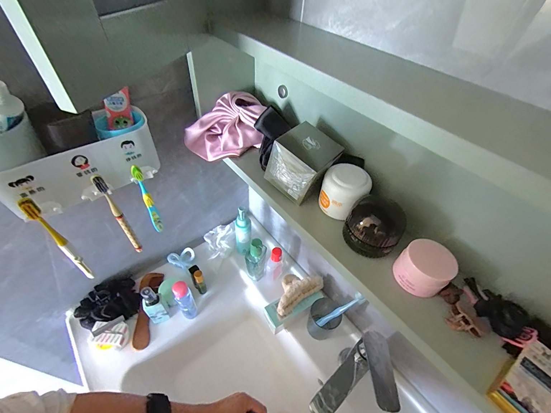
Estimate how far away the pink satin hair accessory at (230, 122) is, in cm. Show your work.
Edges: (184, 135), (263, 136)
Actual size across the view ≈ 13.2 cm
Apparent size = √((263 − 184)² + (136 − 135)²) = 79 px
Focal length ≈ 260 px
Distance = focal length × actual size ÷ apparent size = 260 × 13.2 ÷ 79 = 43.4 cm
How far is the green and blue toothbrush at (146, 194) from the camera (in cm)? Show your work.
Edges: (132, 165), (160, 232)
Actual size across the view ≈ 11.8 cm
Apparent size = √((160 − 132)² + (232 − 165)²) = 73 px
Distance = focal length × actual size ÷ apparent size = 260 × 11.8 ÷ 73 = 42.0 cm
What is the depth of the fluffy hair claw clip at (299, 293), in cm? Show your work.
Edges: (276, 310), (321, 277)
Actual size across the view ≈ 12.2 cm
Apparent size = √((321 − 276)² + (310 − 277)²) = 56 px
Distance = focal length × actual size ÷ apparent size = 260 × 12.2 ÷ 56 = 56.6 cm
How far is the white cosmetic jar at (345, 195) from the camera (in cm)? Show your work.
Edges: (362, 168), (322, 211)
Actual size across the view ≈ 7.6 cm
Apparent size = √((362 − 322)² + (211 − 168)²) = 59 px
Distance = focal length × actual size ÷ apparent size = 260 × 7.6 ÷ 59 = 33.5 cm
